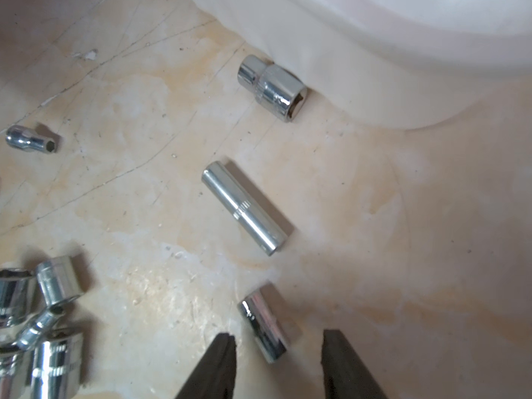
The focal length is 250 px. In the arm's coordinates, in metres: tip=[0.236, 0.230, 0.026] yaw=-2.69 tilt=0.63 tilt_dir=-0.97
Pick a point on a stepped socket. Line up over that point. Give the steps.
Stepped socket: pixel (271, 87)
Going straight down, the gripper lands at: (278, 341)
Gap right in the picture ≈ -0.003 m
Gap up in the picture ≈ 0.100 m
Picture right, in the arm's axes = (cos(yaw), sin(yaw)) = (cos(-2.69), sin(-2.69)) = (-0.900, -0.436)
Picture up, in the arm's axes = (-sin(yaw), cos(yaw)) = (0.436, -0.900)
Move = gap right × picture right + gap up × picture up = -0.003 × (-0.900, -0.436) + 0.100 × (0.436, -0.900) = (0.046, -0.089) m
Target = tip + move = (0.236, 0.230) + (0.046, -0.089) = (0.282, 0.141) m
Distance to move = √(0.046² + (-0.089)²) = 0.100 m
Lined up already (within 0.02 m)? 0.100 ≥ 0.02, so no
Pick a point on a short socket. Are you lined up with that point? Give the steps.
Short socket: pixel (266, 325)
Going straight down, the gripper lands at: (278, 341)
Gap right in the picture ≈ -0.006 m
Gap up in the picture ≈ 0.006 m
Picture right, in the arm's axes = (cos(yaw), sin(yaw)) = (cos(-2.69), sin(-2.69)) = (-0.900, -0.436)
Picture up, in the arm's axes = (-sin(yaw), cos(yaw)) = (0.436, -0.900)
Move = gap right × picture right + gap up × picture up = -0.006 × (-0.900, -0.436) + 0.006 × (0.436, -0.900) = (0.008, -0.003) m
Target = tip + move = (0.236, 0.230) + (0.008, -0.003) = (0.244, 0.227) m
Distance to move = √(0.008² + (-0.003)²) = 0.009 m
Lined up (within 0.02 m)? 0.009 < 0.02, so yes
